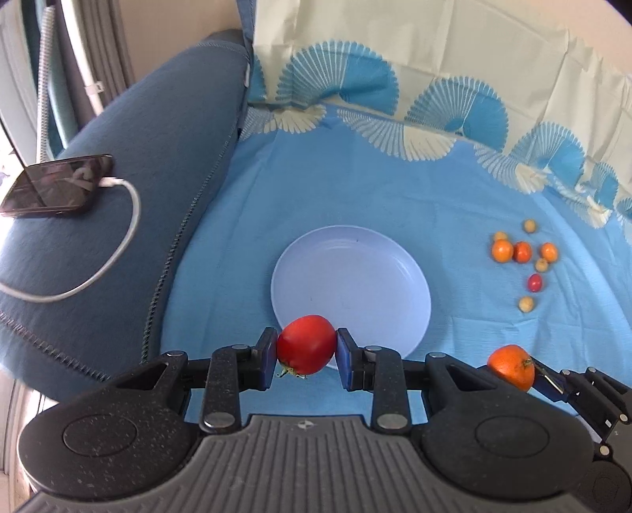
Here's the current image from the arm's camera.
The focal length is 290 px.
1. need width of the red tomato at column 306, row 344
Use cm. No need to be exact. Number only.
3
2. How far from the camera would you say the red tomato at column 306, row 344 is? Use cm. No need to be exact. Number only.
13
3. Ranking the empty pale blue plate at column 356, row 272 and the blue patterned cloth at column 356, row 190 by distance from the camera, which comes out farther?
blue patterned cloth
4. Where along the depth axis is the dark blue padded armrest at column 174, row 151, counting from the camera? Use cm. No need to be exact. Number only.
31
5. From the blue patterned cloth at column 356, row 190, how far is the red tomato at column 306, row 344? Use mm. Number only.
369
